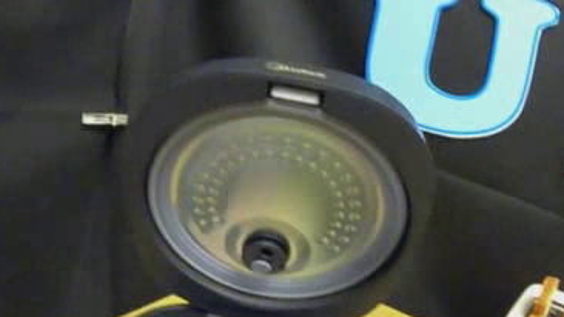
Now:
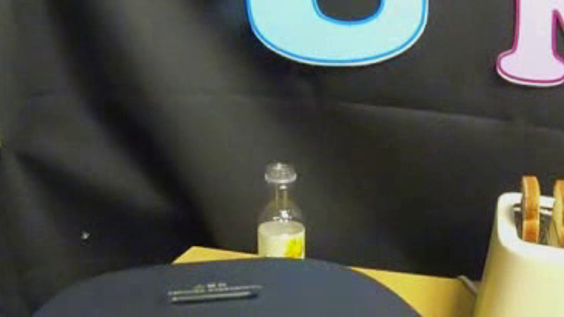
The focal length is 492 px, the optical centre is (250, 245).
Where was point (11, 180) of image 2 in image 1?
[128, 156]
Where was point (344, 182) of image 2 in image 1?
[409, 234]
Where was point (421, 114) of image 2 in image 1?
[491, 193]
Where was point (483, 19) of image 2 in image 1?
out of view
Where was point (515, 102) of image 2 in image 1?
out of view
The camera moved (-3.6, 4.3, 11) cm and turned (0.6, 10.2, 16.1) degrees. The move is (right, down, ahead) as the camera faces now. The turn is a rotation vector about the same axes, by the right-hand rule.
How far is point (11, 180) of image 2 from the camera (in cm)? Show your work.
In image 1: (128, 156)
Lens distortion: too large to triangulate
Depth by eye ≈ 83.0 cm
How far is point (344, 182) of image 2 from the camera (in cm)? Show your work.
In image 1: (409, 234)
Lens distortion: too large to triangulate
Depth by eye ≈ 73.9 cm
